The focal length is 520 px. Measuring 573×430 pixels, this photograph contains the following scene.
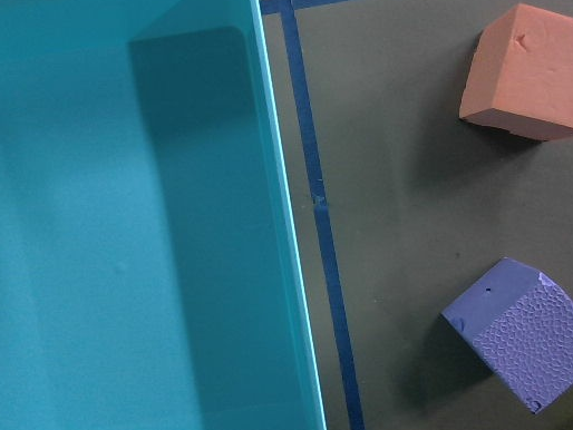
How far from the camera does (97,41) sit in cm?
33.1

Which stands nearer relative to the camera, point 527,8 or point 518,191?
point 527,8

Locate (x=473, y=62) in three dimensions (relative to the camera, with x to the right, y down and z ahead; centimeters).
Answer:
(12.4, -10.1, 34.3)

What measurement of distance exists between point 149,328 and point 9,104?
0.179 meters

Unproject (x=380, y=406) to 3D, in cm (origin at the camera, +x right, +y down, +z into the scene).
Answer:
(6.6, 13.4, 36.9)

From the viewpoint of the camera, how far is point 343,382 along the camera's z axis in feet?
1.203

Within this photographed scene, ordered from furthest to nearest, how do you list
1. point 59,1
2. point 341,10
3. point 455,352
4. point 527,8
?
point 455,352, point 341,10, point 527,8, point 59,1

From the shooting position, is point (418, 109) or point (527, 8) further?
point (418, 109)

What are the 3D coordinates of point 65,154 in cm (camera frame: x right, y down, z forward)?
(-14.9, -4.1, 34.6)

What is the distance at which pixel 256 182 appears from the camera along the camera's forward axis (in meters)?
0.351

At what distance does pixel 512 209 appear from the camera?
357 millimetres

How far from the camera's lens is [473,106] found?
325 millimetres

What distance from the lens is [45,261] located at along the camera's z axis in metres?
0.353

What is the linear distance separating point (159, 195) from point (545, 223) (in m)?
0.264

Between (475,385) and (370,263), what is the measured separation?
114mm

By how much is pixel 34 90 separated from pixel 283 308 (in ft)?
0.733

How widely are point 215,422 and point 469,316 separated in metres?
0.188

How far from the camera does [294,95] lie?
13.66 inches

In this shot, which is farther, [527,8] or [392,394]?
[392,394]

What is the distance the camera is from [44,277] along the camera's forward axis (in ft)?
1.162

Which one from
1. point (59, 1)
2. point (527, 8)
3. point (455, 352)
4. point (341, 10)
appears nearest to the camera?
point (59, 1)

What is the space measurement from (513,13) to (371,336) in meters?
0.223

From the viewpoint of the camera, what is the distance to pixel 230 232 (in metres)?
0.354
